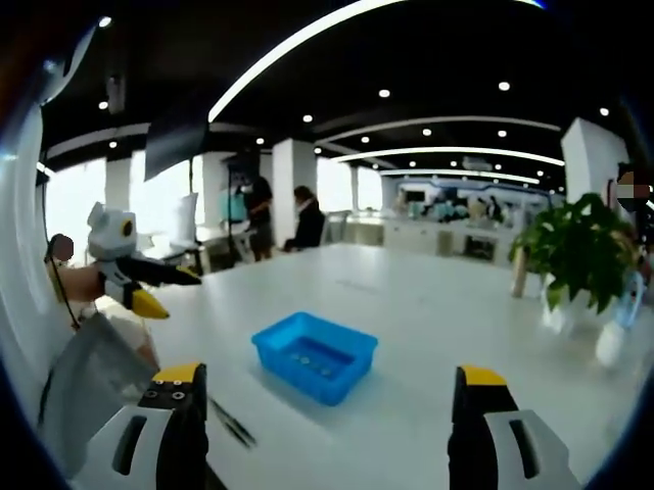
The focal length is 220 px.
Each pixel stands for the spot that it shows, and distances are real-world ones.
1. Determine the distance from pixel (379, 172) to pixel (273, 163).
approximately 2.81 metres
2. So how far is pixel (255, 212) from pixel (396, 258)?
approximately 1.99 metres
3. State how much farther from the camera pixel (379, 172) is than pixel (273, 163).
approximately 1.18 metres
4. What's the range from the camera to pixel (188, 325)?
approximately 0.43 metres
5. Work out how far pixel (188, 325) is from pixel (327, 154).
approximately 5.30 metres
